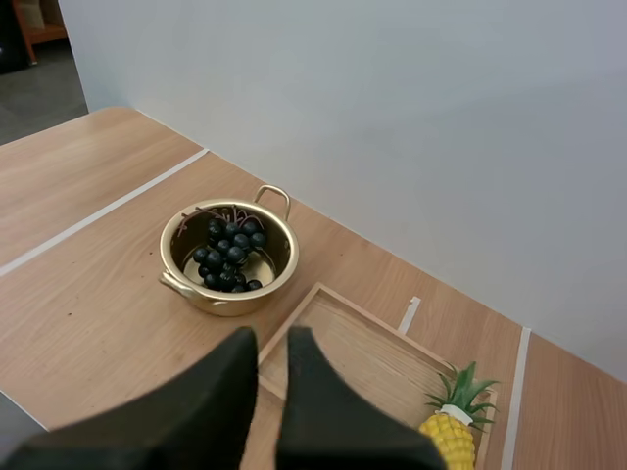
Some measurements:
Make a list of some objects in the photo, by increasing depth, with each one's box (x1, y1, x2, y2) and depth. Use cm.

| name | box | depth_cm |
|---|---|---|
| yellow toy pineapple | [419, 362, 497, 470] | 38.5 |
| wooden tray | [251, 283, 490, 470] | 46.1 |
| gold metal pot | [160, 185, 299, 316] | 52.7 |

